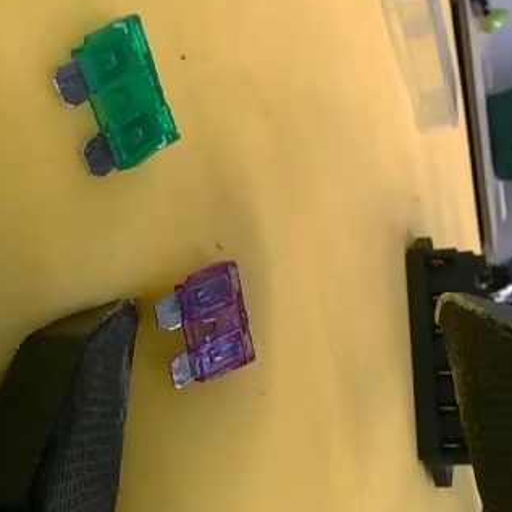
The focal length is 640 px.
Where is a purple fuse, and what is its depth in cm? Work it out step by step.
Pixel: (205, 306)
Edge pixels: (192, 274), (218, 374)
Span in pixels = √((218 − 192)² + (374 − 274)²) = 103 px
Physical span ≈ 1.6 cm
Distance = focal length × physical span ÷ span in pixels = 640 × 1.6 ÷ 103 = 9.9 cm
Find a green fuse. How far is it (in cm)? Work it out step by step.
Pixel: (113, 73)
Edge pixels: (92, 34), (135, 165)
Span in pixels = √((135 − 92)² + (165 − 34)²) = 138 px
Physical span ≈ 1.8 cm
Distance = focal length × physical span ÷ span in pixels = 640 × 1.8 ÷ 138 = 8.3 cm
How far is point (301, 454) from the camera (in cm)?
14.1
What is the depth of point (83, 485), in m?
0.065
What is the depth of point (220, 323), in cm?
10.2
